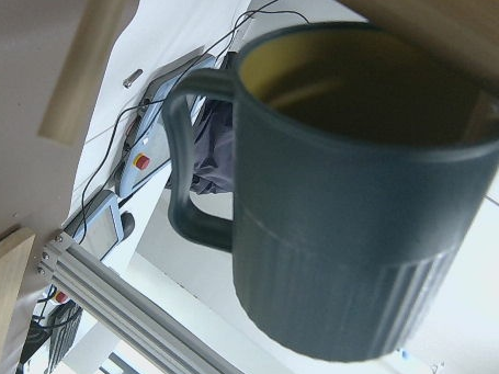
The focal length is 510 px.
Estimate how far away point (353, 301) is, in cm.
15.7
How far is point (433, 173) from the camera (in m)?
0.127
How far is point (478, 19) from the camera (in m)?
0.117
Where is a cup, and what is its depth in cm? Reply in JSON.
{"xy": [370, 148], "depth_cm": 12.5}
